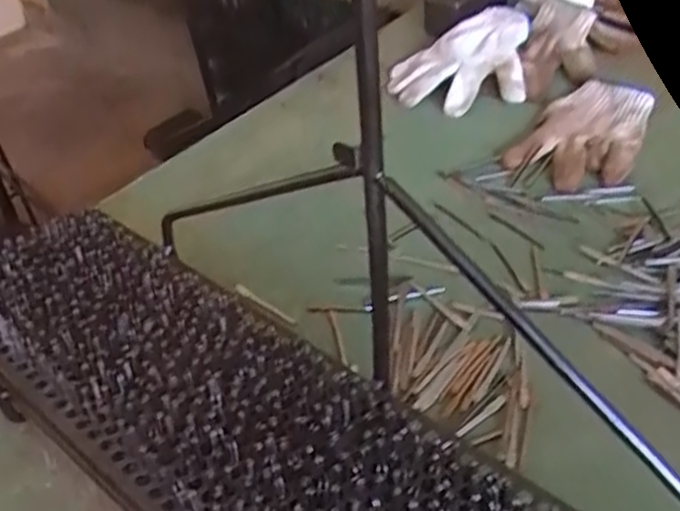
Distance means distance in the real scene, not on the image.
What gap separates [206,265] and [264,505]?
288 millimetres

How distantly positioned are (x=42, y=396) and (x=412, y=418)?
23.2cm

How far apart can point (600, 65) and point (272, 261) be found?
46.1cm

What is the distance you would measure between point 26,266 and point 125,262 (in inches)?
2.95

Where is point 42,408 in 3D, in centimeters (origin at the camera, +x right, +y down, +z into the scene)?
(-18.5, 9.5, 44.2)

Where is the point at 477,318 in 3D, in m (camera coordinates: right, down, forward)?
(0.107, 0.049, 0.554)

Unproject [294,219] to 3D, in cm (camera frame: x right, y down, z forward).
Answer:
(-3.9, -3.1, 61.4)

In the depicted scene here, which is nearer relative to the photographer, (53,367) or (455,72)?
(53,367)

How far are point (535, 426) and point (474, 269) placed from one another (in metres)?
0.201

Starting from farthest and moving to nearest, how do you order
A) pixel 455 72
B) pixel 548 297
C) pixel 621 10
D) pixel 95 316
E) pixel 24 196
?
pixel 24 196 → pixel 621 10 → pixel 455 72 → pixel 548 297 → pixel 95 316

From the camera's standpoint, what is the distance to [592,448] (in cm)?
45.8

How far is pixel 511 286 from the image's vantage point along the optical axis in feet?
1.879

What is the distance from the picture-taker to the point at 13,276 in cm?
51.5

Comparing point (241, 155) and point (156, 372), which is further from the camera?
point (241, 155)

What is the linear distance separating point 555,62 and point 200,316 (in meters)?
0.587

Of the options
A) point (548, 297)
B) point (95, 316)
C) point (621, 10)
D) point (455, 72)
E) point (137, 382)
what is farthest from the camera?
point (621, 10)

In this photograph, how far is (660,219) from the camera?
0.624 meters

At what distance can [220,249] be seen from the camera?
0.603 metres

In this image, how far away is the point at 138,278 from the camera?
19.71 inches

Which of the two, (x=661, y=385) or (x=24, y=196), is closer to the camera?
(x=661, y=385)

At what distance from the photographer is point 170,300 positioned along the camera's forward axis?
0.482 m

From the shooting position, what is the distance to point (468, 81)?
2.603 feet

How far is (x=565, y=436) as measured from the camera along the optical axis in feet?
1.536
